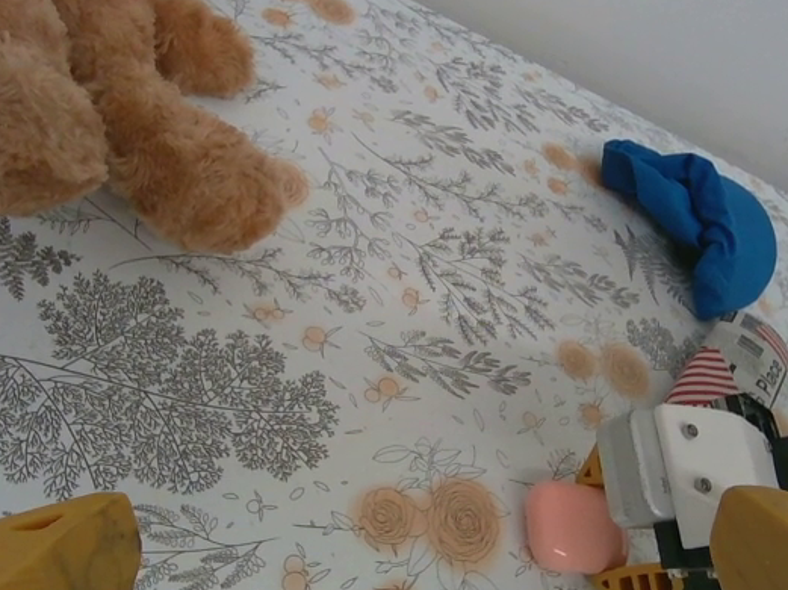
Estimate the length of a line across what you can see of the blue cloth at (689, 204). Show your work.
Real span ≈ 15.9 cm
Edges: (651, 150), (757, 299)
Span in pixels = √((757 − 651)² + (299 − 150)²) = 183 px
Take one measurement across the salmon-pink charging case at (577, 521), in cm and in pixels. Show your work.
Real span ≈ 4.3 cm
Edges: (577, 484), (577, 572)
Span in pixels = 572 − 484 = 88 px
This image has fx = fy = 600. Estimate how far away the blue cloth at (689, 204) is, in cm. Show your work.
Depth = focal length × real span / span in pixels = 600 × 15.9 / 183 = 52.1 cm
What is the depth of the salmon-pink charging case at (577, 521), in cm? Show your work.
Depth = focal length × real span / span in pixels = 600 × 4.3 / 88 = 29.3 cm
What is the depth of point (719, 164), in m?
0.64
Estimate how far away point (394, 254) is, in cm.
37.2
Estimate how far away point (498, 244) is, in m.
0.42
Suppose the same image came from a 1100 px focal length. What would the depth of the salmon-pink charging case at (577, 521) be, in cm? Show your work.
Depth = focal length × real span / span in pixels = 1100 × 4.3 / 88 = 53.8 cm
